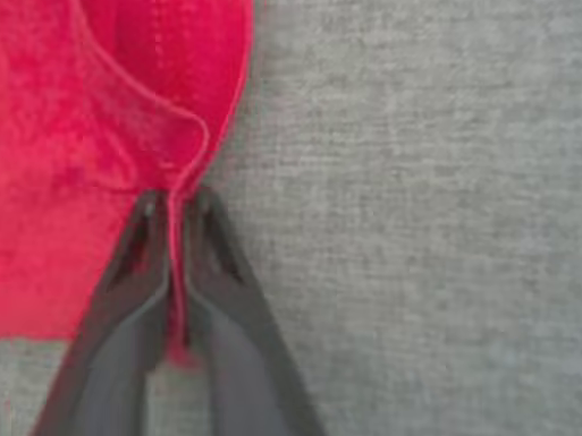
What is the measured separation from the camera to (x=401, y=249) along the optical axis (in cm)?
9.2

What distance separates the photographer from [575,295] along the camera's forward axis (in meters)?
0.09

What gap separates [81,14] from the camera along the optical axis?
0.09 meters

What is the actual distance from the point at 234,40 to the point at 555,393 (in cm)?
7.0

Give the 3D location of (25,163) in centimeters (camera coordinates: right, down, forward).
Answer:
(-4.8, -0.9, 9.5)

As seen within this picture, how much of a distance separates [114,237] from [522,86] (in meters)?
0.07

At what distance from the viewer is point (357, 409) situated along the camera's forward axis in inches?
3.61

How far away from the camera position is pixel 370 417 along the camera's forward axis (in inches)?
3.60

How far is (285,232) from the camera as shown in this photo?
94mm

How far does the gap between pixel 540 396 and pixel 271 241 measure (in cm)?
4.2

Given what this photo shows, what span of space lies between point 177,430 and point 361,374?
0.03 meters

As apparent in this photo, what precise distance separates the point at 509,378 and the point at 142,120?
6.7 cm

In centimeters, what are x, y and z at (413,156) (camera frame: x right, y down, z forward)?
(1.8, -1.0, 9.3)

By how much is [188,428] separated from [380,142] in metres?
0.06

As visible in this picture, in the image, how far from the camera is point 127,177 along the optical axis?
9.4 cm

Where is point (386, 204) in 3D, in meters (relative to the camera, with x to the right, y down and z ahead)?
(0.014, -0.002, 0.093)

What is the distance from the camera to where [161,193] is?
92 millimetres

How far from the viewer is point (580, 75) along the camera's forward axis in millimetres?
91
